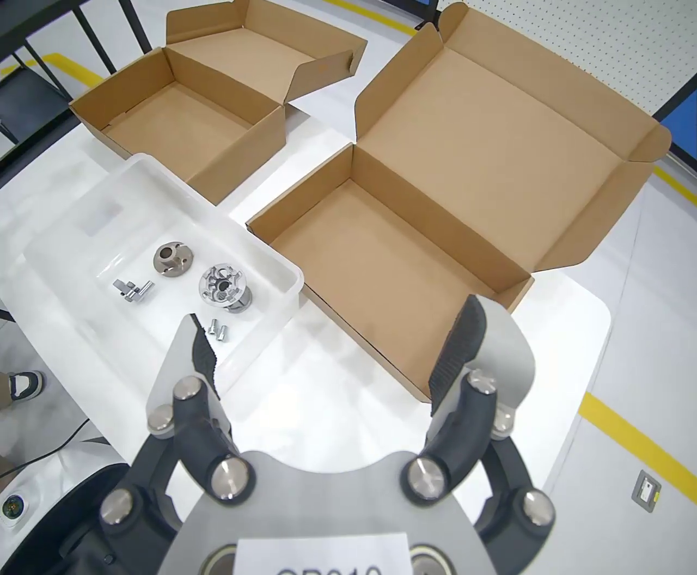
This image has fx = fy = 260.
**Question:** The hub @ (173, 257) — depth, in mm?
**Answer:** 372 millimeters.

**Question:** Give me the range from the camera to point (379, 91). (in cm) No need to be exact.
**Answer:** 36 centimeters.

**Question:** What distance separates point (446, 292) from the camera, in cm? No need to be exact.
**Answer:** 39 centimeters.

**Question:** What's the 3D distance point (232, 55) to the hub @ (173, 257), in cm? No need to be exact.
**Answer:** 43 centimeters.

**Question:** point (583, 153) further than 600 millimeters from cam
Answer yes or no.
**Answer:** No.

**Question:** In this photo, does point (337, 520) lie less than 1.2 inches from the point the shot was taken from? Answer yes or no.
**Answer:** No.

